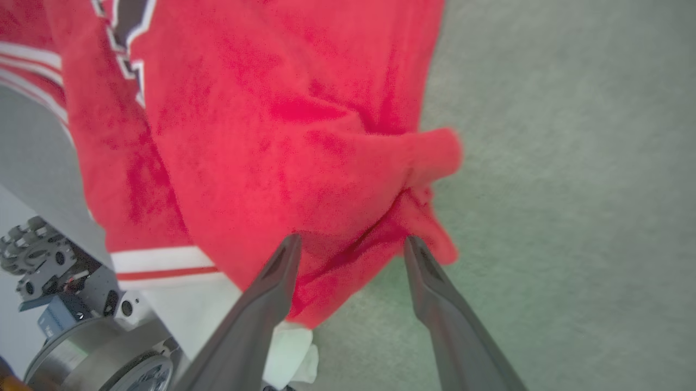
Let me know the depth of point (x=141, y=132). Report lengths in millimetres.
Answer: 141
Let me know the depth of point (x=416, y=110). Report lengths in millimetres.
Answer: 122
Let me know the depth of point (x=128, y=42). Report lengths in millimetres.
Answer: 126
